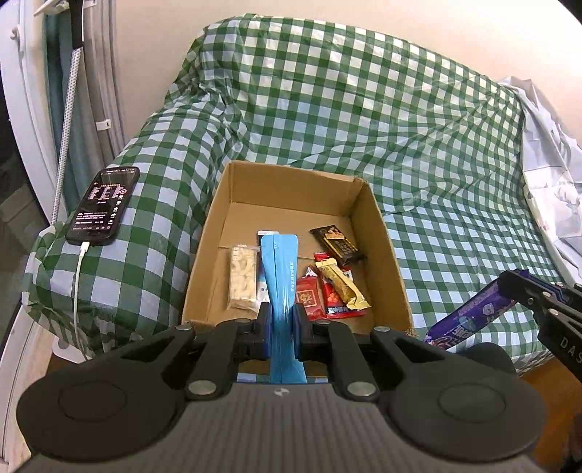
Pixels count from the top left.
The spot at (94, 295) vs the spot at (222, 257), which is nearer the lens?
Answer: the spot at (94, 295)
What is the depth value of the black phone? It may not be in the frame, in which case answer "skip".
Answer: ~29.8 centimetres
What is the distance between the camera and the spot at (152, 364)?
Answer: ~6.5 centimetres
Give a pixel on the open cardboard box, and its distance along the optical axis in cm. It may not be in the frame, in which case answer "skip".
Answer: (380, 233), 42.1 centimetres
The long blue sachet — depth? It may not be in the frame, in which case answer "skip".
Answer: ~15.9 centimetres
